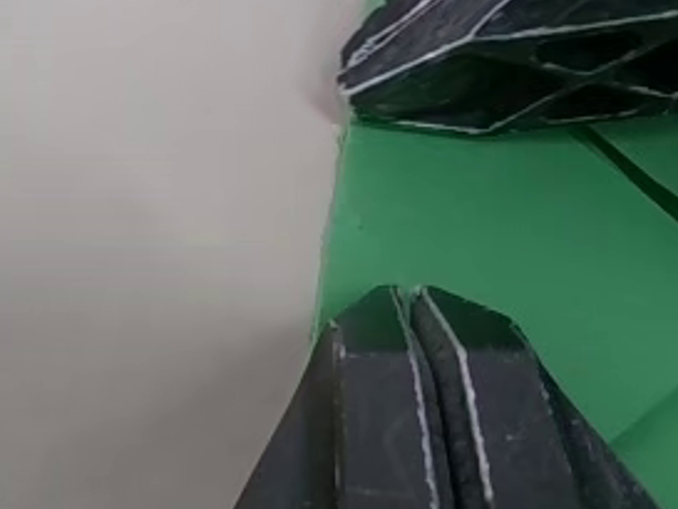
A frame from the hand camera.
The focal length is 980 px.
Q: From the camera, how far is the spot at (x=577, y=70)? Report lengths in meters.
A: I'd estimate 0.104 m.
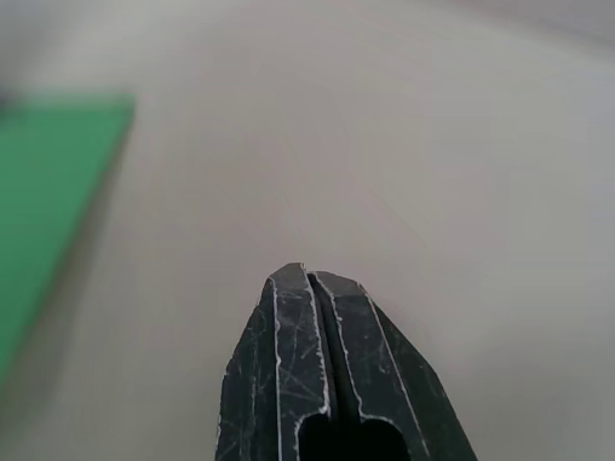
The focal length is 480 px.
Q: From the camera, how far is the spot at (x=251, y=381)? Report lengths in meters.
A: I'd estimate 0.063 m.
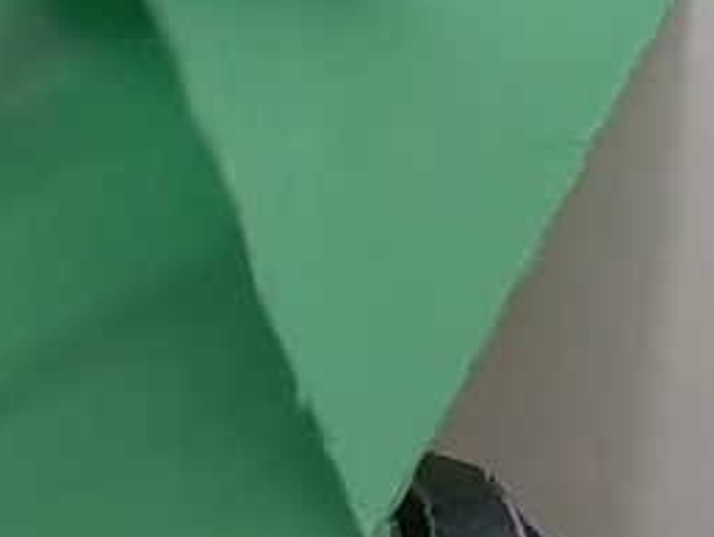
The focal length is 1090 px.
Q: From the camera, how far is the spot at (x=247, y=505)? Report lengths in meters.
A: I'd estimate 0.072 m.
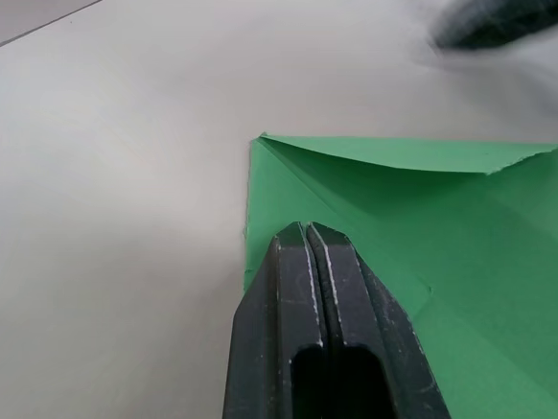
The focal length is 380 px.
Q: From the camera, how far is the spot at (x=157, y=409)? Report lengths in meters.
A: I'd estimate 0.080 m.
